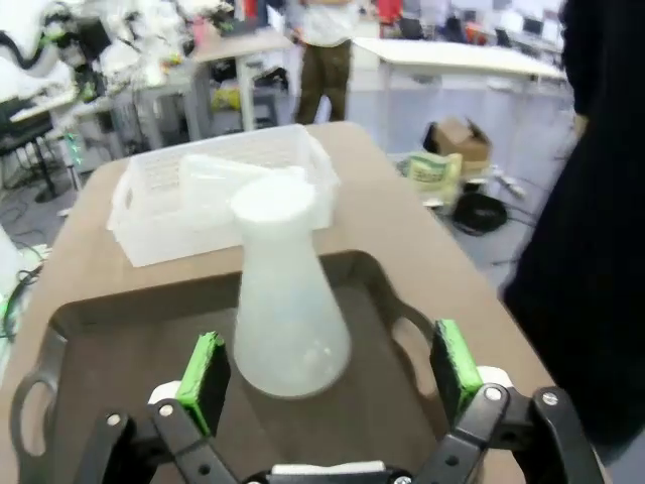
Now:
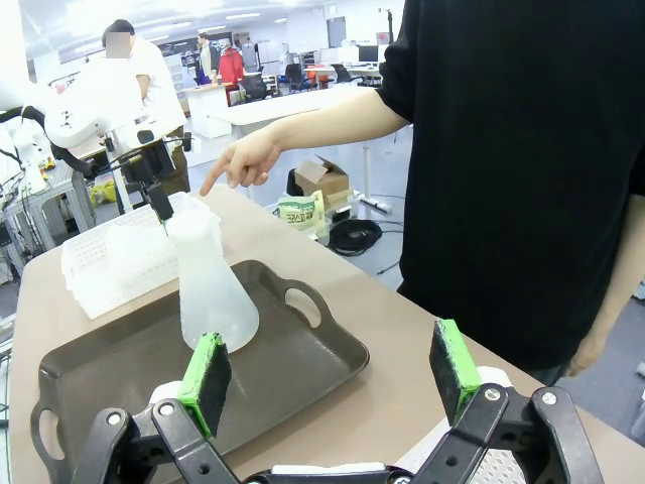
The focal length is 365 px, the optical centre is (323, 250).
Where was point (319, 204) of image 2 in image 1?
[452, 169]
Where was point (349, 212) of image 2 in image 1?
[481, 185]
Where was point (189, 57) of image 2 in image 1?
out of view
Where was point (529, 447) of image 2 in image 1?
on the gripper
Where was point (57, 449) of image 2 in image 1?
[40, 439]
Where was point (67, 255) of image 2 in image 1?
[132, 173]
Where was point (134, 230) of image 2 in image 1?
[219, 165]
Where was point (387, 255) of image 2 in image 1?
[507, 246]
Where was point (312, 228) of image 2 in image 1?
[438, 192]
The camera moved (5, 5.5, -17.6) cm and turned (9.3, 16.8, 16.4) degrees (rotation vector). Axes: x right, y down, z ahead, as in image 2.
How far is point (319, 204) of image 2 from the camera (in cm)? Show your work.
Match in image 1: (452, 169)
Lens distortion: too large to triangulate
Estimated depth ≈ 209.1 cm
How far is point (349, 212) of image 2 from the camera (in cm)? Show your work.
Match in image 1: (481, 185)
Lens distortion: too large to triangulate
Estimated depth ≈ 245.0 cm
